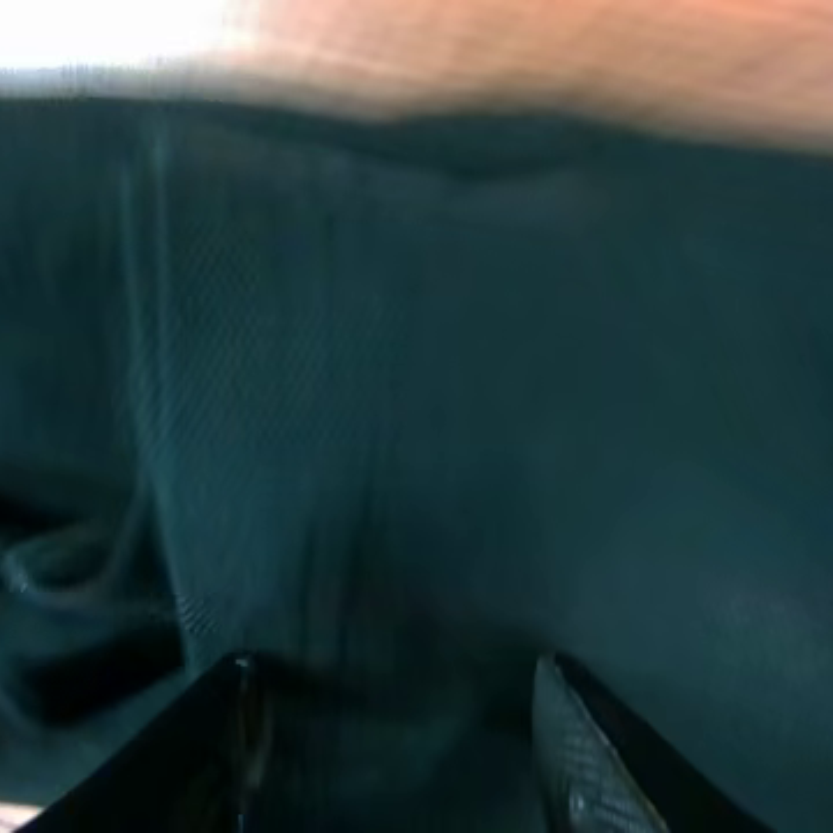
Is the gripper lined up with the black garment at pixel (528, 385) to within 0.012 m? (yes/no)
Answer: no
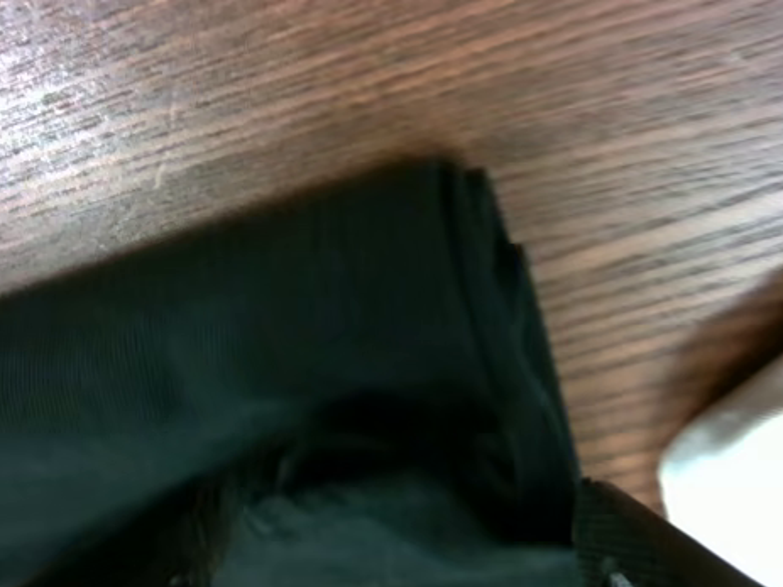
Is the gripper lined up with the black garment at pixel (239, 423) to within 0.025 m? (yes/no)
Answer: no
